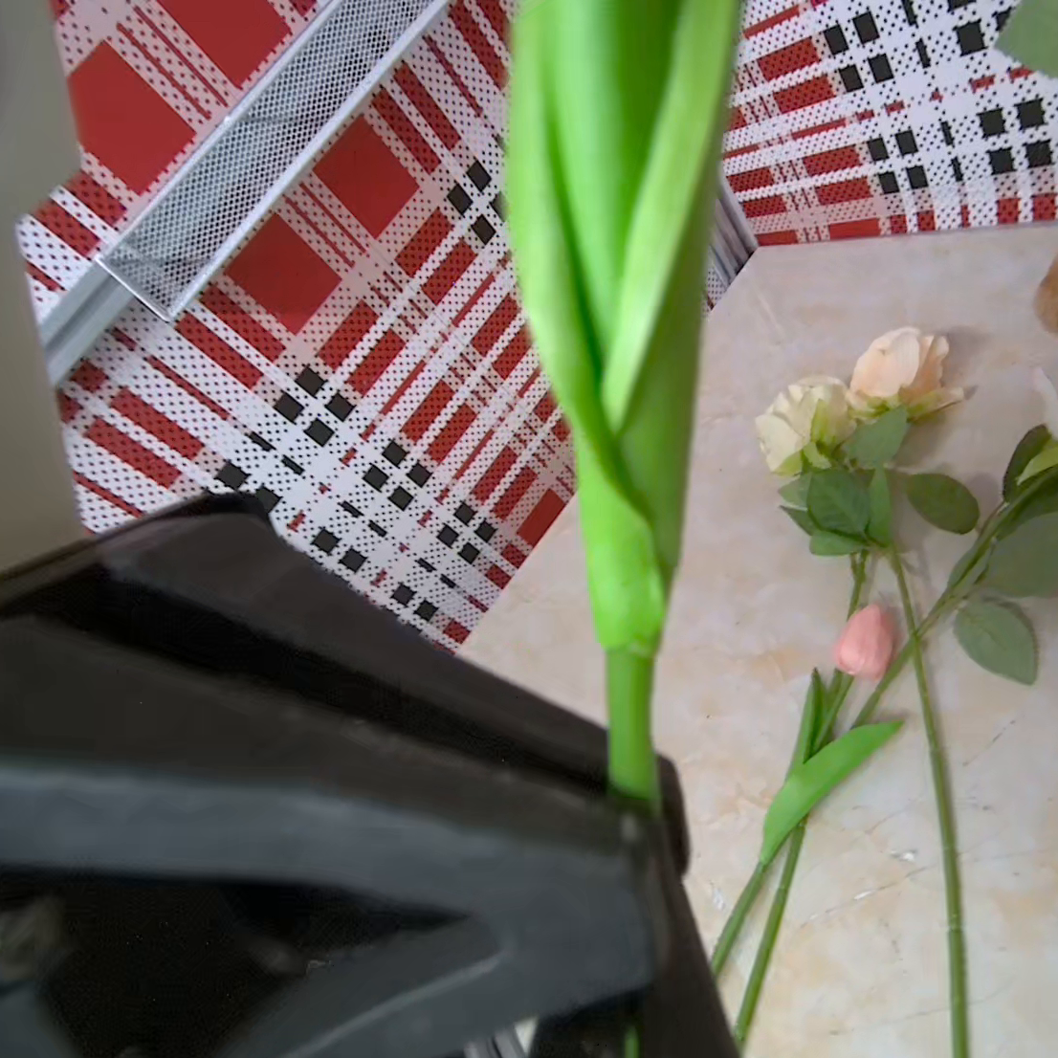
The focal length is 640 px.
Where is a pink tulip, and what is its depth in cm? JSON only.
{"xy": [868, 643], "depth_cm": 40.1}
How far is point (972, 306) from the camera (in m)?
0.534
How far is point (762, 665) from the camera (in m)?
0.474
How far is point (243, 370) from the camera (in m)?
0.582
